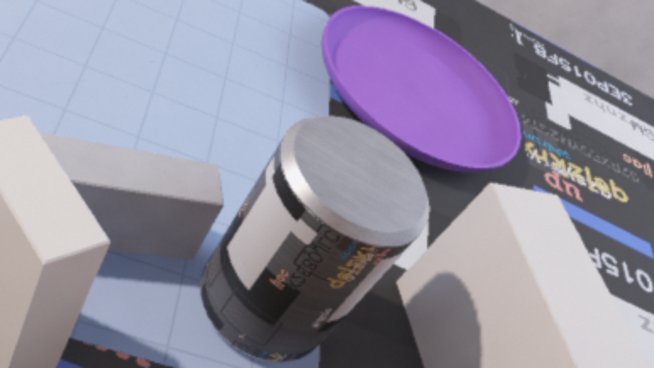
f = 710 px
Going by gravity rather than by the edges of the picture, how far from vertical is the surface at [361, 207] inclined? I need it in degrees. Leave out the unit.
90
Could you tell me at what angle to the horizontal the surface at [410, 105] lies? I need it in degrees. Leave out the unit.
0
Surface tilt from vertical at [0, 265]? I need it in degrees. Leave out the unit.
0
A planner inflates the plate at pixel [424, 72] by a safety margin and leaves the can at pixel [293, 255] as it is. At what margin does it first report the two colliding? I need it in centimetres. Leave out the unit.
14.1
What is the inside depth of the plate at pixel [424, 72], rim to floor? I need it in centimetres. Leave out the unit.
1.6
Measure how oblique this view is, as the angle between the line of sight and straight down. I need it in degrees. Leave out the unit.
51
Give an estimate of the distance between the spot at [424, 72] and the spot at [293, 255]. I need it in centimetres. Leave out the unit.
35.6
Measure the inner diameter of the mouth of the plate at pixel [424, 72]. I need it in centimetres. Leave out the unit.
17.8
